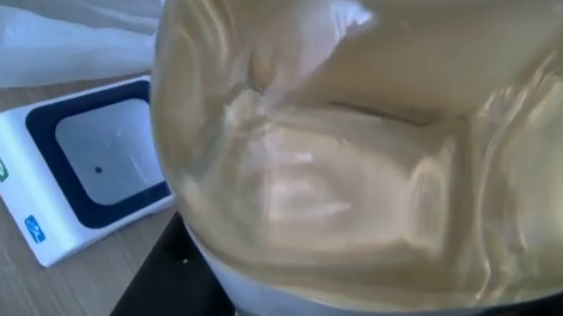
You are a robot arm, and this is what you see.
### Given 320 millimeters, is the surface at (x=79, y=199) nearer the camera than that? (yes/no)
Yes.

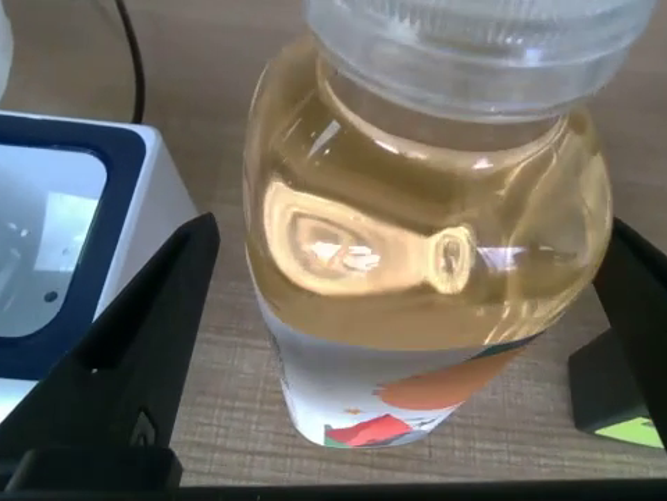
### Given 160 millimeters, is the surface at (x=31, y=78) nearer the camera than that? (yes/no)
No.

